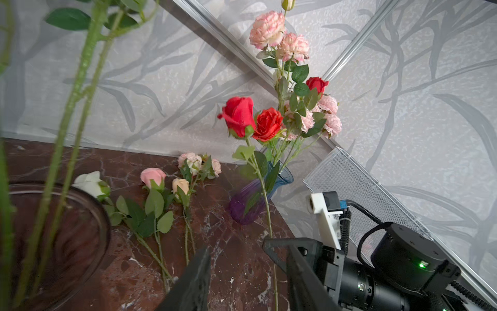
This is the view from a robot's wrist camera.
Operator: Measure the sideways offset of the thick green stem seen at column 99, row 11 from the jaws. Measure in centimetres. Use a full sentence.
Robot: To be in line with the thick green stem seen at column 99, row 11, the fingertips should slide 12.1 cm left.
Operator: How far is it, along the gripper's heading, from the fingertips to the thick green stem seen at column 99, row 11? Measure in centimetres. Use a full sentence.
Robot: Along the gripper's pointing direction, the thick green stem seen at column 99, row 11 lies ahead of the fingertips by 12.0 cm.
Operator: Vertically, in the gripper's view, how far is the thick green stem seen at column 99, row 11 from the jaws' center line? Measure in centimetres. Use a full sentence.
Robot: In the tool frame, the up-or-down offset from the tool line to the thick green stem seen at column 99, row 11 is 12.3 cm up.
